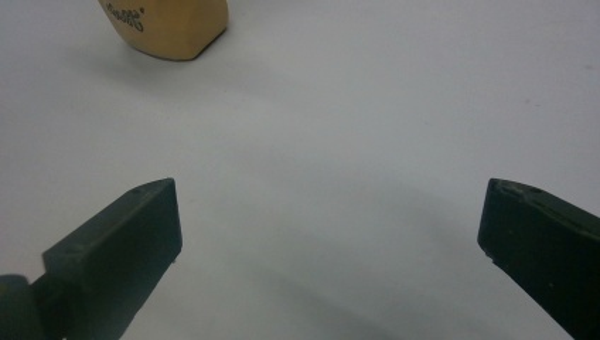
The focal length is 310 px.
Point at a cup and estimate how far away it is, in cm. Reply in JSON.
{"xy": [170, 29], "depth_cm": 19.2}
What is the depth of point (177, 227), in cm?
8.8
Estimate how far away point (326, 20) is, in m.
0.23
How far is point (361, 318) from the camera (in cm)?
12.0
